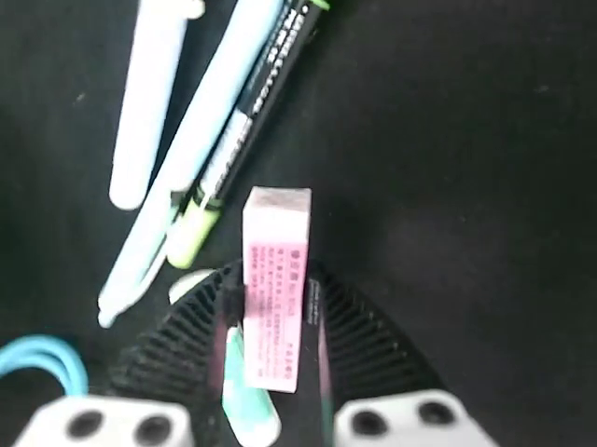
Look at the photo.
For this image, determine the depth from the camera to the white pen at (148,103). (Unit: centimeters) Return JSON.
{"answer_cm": 12.8}
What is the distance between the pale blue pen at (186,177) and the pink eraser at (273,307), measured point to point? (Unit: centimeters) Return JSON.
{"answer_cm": 5.2}
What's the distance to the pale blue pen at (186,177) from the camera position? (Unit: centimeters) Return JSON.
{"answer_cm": 13.9}
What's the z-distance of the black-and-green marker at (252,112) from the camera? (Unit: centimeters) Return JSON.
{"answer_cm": 12.9}
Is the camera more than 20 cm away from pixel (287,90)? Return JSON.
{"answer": false}
